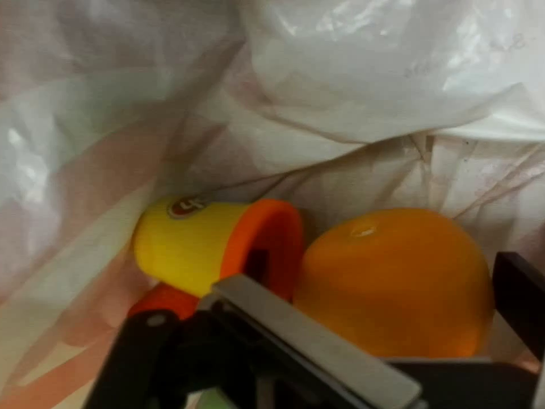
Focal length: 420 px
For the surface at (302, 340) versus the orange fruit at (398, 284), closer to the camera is the surface at (302, 340).
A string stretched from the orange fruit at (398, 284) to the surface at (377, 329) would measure 17mm.
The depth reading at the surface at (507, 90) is 153mm.
